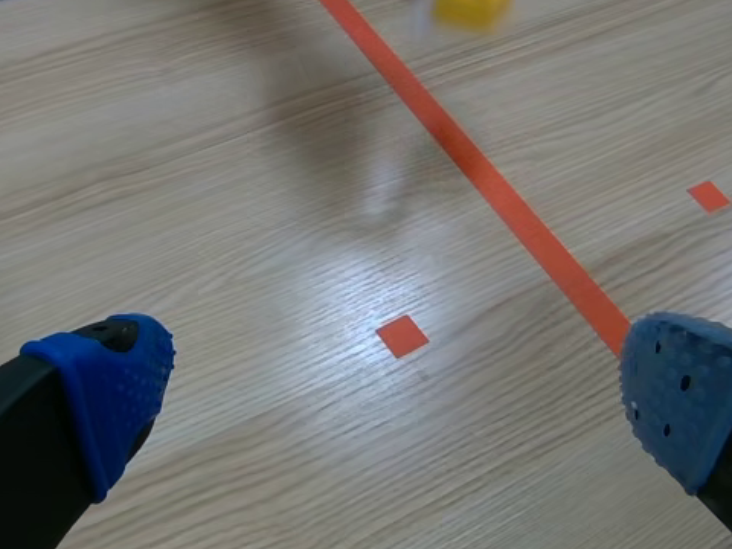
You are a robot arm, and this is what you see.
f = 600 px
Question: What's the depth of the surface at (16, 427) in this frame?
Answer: 75mm

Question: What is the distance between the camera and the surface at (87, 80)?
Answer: 406mm

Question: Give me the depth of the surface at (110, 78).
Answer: 407mm

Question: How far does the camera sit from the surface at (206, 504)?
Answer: 254mm

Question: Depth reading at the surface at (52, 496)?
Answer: 83mm

